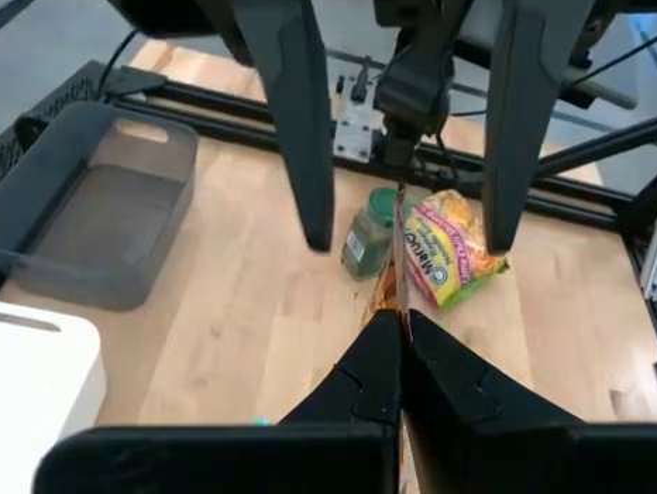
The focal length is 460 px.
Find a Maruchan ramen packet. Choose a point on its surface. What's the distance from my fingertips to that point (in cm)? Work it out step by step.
Where the fingertips would meet: pixel (392, 325), depth ≈ 11.0 cm
Maruchan ramen packet: pixel (451, 266), depth ≈ 51.1 cm
Forward = object depth - fingertip depth = 51.1 - 11.0 = 40.1 cm
Right of the fingertips ≈ 10.3 cm
Down from the fingertips ≈ 0.4 cm
Total distance = √(forward² + right² + down²) = √(40.1² + 10.3² + 0.4²) = 41.4 cm
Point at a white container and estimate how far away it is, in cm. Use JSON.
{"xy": [0, 373], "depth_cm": 35.7}
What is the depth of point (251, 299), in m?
0.469
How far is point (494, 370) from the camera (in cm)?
7.3
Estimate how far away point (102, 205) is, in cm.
49.4
